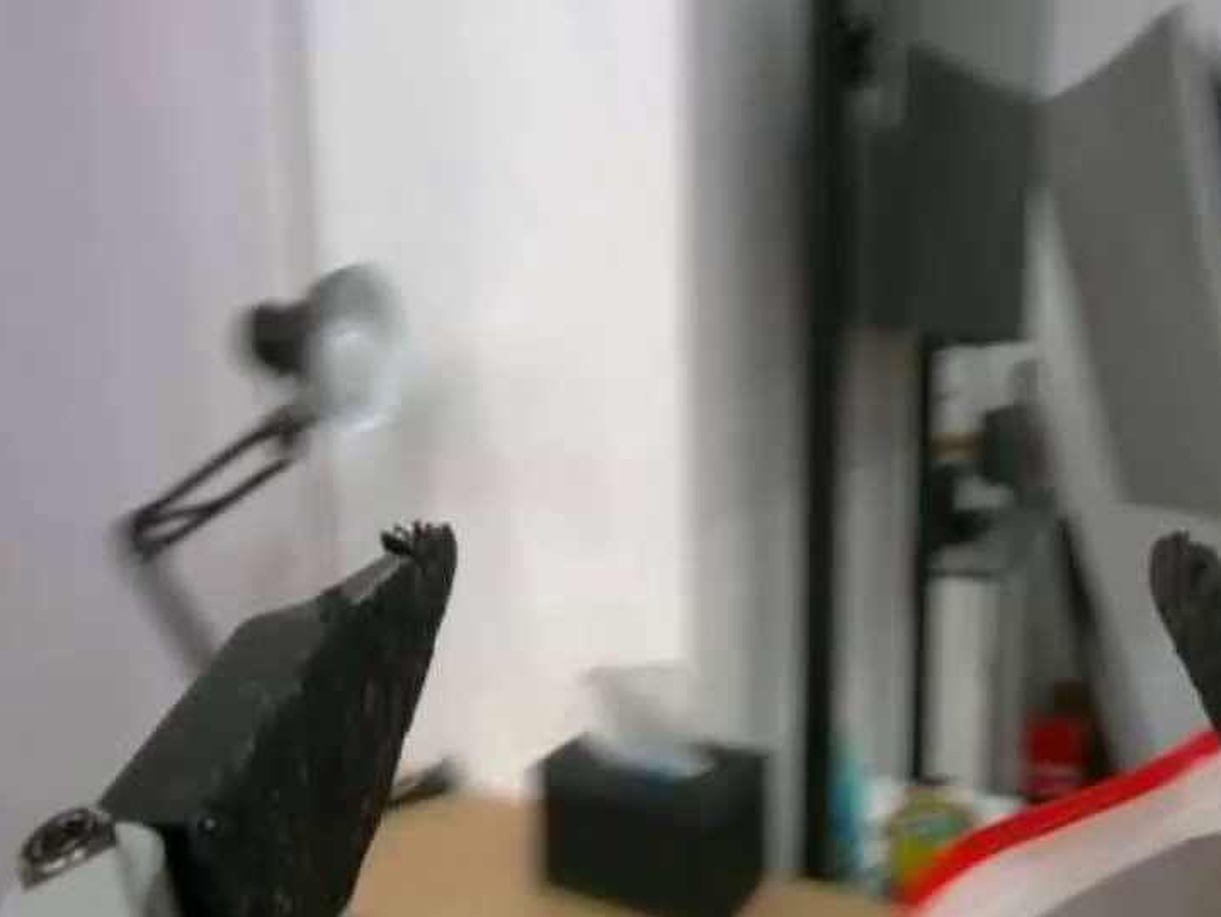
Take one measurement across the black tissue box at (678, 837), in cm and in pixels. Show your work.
True span ≈ 20.9 cm
Edges: (542, 829), (763, 843)
Span in pixels = √((763 − 542)² + (843 − 829)²) = 221 px
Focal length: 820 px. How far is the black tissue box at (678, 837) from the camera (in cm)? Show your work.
Depth = focal length × true span / span in pixels = 820 × 20.9 / 221 = 77.5 cm
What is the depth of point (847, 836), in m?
1.03
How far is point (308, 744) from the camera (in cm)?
8.6
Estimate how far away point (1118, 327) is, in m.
1.72
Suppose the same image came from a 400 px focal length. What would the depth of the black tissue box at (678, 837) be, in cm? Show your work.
Depth = focal length × true span / span in pixels = 400 × 20.9 / 221 = 37.8 cm
